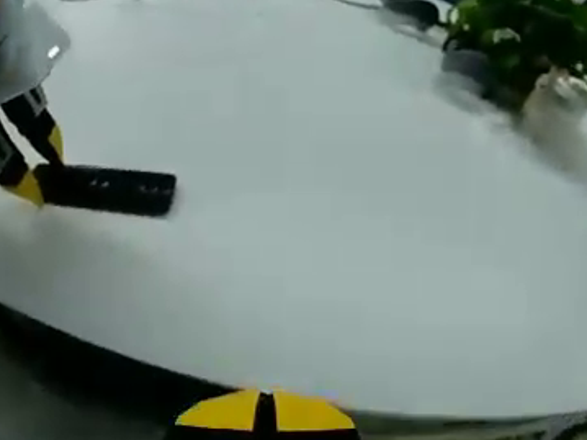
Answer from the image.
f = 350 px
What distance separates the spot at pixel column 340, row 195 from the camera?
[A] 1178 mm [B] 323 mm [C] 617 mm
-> [B] 323 mm
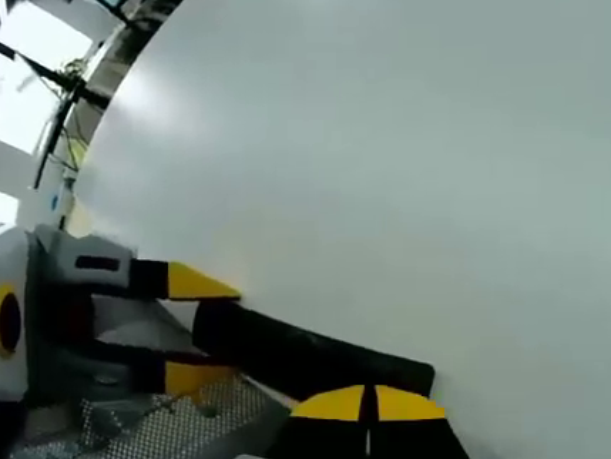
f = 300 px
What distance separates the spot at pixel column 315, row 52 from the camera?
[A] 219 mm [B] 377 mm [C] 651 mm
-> [A] 219 mm
